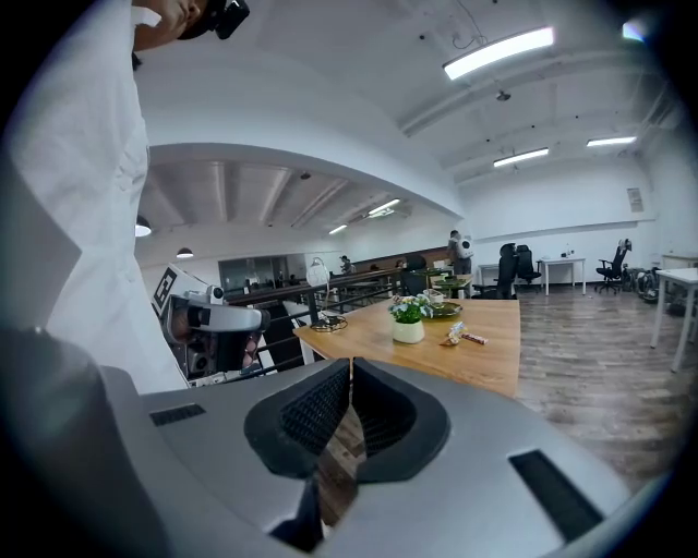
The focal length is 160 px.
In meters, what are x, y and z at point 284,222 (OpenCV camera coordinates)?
(-2.825, -2.383, 6.509)

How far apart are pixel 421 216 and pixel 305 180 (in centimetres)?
390.0

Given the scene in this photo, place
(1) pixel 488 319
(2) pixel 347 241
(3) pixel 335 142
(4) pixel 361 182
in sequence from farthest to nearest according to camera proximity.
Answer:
(2) pixel 347 241 → (4) pixel 361 182 → (3) pixel 335 142 → (1) pixel 488 319

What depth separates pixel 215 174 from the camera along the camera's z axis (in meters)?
2.848

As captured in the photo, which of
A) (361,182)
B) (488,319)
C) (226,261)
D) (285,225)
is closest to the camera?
(488,319)

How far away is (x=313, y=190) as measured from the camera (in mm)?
4378

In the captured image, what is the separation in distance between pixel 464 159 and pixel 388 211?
2.788 metres

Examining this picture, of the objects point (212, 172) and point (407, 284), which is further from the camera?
point (212, 172)

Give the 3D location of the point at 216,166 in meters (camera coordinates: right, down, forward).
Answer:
(-2.898, -2.440, 2.552)

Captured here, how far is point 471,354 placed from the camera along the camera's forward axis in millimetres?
429

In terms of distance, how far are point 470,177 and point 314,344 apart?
5.349 m

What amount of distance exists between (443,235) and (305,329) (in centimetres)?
531.3

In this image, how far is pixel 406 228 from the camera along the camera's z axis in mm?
5796

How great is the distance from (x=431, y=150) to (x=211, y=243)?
24.565 ft

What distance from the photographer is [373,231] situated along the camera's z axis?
6.957 m

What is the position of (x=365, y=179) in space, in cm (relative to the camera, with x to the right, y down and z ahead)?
(19.0, -127.1, 190.8)

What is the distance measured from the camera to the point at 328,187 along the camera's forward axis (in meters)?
4.381

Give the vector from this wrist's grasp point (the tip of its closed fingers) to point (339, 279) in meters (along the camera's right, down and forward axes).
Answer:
(-0.097, -0.049, 1.413)

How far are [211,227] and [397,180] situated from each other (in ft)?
21.779

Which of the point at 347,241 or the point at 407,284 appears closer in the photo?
the point at 407,284

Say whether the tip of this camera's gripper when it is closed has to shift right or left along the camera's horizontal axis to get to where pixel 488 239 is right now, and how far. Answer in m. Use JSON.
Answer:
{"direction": "right", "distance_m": 3.819}

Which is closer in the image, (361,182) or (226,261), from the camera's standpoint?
(361,182)

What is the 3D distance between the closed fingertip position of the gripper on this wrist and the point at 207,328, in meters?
0.160

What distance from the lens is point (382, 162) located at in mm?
1971

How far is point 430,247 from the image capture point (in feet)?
17.068

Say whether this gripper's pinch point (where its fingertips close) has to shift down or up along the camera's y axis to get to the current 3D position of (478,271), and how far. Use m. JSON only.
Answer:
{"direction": "up", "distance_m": 0.261}

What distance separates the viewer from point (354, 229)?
7.710 meters
